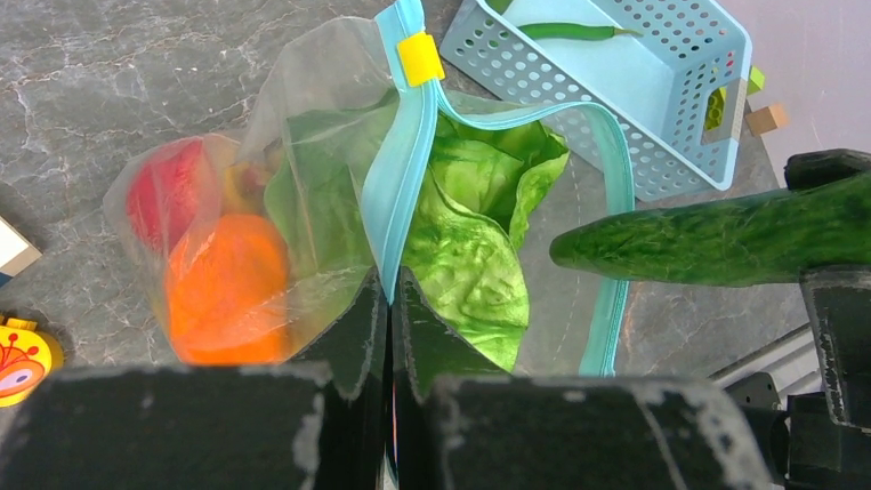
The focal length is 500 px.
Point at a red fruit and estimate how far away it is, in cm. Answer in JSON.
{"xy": [174, 192], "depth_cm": 31.2}
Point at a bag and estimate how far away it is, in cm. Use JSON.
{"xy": [388, 170], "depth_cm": 14.1}
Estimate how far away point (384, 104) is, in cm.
17.0
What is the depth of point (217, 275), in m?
0.253
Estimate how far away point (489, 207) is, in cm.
17.6
